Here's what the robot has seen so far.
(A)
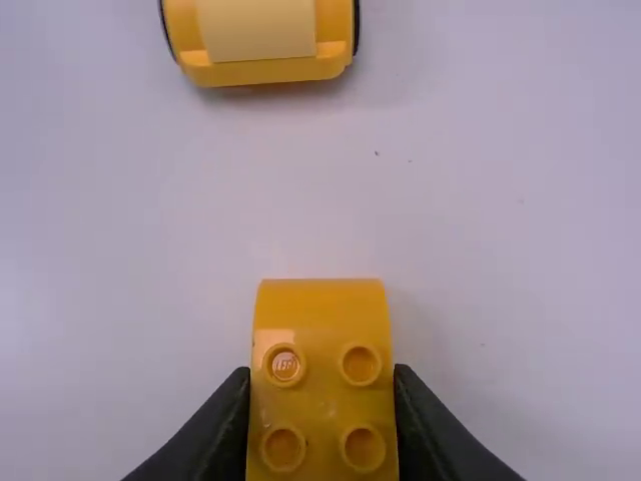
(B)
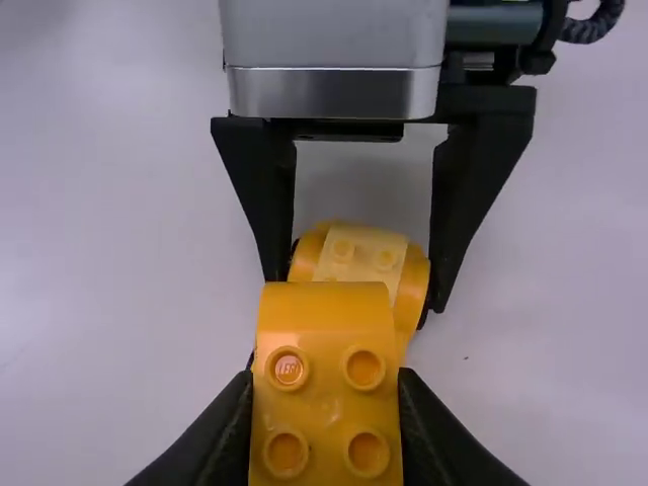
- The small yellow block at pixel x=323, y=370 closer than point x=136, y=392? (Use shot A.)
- Yes.
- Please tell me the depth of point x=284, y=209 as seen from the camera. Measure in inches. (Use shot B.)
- 5.9 inches from the camera.
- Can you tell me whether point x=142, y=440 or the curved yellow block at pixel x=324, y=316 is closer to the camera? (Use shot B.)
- The curved yellow block at pixel x=324, y=316 is nearer.
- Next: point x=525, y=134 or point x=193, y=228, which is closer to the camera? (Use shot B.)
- Point x=525, y=134 is closest.
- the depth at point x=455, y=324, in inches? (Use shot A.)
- It's 4.3 inches away.
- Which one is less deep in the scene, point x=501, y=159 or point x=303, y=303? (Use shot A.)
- Point x=303, y=303, by the look of it.
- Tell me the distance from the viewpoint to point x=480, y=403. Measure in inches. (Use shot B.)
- I'd say 6.5 inches.
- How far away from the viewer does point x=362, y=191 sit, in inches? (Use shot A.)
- Its depth is about 4.9 inches.
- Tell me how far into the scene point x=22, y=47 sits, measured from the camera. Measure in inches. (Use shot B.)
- 10.7 inches, roughly.
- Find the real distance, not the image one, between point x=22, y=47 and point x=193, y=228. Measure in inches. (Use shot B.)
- 8.0 inches or so.
